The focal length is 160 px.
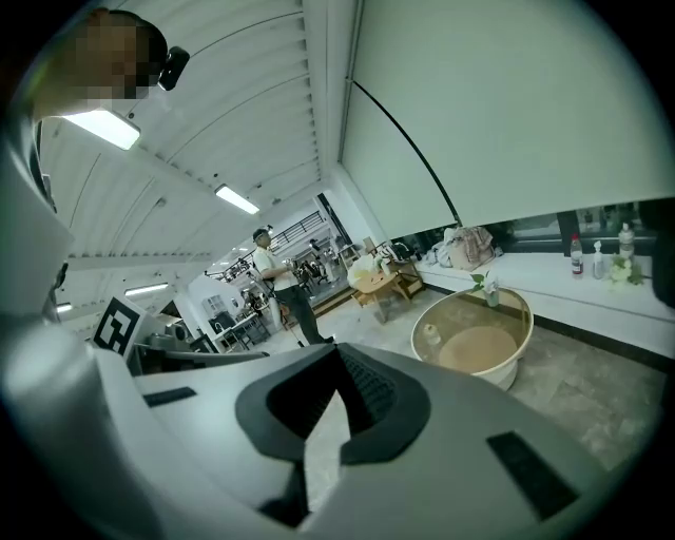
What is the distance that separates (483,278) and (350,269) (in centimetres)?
332.1

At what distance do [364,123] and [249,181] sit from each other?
202.1 cm

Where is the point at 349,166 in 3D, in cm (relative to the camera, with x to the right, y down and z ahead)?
(22.7, -181.0, 259.3)

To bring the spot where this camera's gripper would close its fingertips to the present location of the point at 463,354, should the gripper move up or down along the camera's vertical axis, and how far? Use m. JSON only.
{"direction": "down", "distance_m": 0.470}

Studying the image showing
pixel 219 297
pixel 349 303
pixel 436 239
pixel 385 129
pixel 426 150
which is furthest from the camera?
pixel 219 297

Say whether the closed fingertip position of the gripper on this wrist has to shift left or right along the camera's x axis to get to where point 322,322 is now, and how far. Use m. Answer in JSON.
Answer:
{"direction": "left", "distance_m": 0.306}

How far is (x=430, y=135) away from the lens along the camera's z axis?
3.000 ft

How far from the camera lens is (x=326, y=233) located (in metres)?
4.760

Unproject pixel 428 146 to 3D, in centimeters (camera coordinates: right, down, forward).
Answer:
(74.6, -97.8, 100.3)

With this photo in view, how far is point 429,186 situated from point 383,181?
836 millimetres

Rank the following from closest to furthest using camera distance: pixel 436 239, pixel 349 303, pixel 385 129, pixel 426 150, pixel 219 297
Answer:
pixel 426 150, pixel 385 129, pixel 436 239, pixel 349 303, pixel 219 297

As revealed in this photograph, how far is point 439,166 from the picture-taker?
1044mm

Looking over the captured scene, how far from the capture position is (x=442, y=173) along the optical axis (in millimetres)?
1061

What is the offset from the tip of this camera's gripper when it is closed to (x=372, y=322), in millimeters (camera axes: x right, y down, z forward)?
(509, 736, 2027)

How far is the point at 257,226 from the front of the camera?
3.791 metres

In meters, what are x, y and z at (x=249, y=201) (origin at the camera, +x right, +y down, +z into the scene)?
(-1.473, -1.080, 2.370)

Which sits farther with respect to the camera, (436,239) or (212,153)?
(436,239)

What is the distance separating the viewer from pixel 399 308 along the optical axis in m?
2.047

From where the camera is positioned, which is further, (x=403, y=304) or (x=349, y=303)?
(x=349, y=303)

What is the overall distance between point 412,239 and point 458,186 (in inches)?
53.11

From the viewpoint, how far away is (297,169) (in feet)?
9.245

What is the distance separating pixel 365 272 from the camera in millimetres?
3628

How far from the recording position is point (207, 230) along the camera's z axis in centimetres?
274.3

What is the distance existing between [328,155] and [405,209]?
1698 millimetres

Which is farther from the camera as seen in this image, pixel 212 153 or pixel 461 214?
pixel 212 153

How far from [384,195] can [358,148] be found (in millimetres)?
794

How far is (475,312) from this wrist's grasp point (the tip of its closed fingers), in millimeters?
1152
